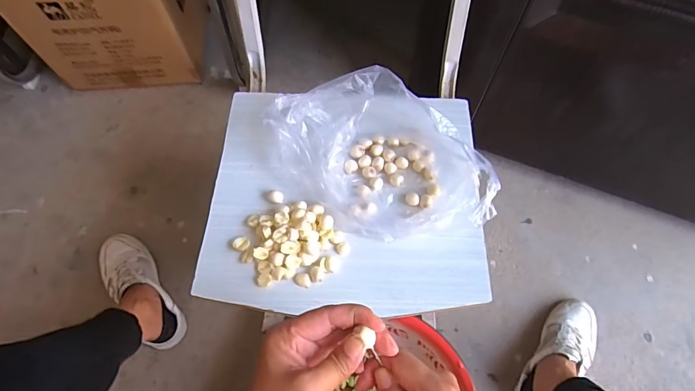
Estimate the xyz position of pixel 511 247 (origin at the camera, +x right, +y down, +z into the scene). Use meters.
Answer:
(0.338, 0.107, 0.826)

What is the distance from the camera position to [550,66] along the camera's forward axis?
0.638 metres

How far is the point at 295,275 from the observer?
46.1 centimetres

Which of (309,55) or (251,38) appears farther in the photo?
(309,55)

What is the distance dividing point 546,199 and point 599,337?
285 mm

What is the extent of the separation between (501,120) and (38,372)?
2.433ft

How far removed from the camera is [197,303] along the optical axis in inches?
30.69

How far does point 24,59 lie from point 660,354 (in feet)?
5.048

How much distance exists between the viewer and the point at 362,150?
0.515 m

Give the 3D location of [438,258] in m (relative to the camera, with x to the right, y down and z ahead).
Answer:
(0.105, 0.072, 0.467)

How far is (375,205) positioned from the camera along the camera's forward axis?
501 mm

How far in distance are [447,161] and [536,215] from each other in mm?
459

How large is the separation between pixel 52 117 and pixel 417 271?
101.5cm

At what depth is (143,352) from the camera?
760 millimetres

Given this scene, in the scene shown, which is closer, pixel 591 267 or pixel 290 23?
pixel 591 267

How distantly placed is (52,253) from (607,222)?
1.138 m

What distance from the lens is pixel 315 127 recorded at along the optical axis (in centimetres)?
50.2

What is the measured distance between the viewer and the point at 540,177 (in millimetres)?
894

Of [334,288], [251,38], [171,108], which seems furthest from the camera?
[171,108]

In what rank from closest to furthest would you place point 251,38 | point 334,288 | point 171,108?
point 334,288 < point 251,38 < point 171,108

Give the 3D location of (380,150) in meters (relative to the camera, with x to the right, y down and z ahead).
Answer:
(0.044, -0.058, 0.519)

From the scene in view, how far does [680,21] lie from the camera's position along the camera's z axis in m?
0.498

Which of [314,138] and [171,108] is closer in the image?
[314,138]
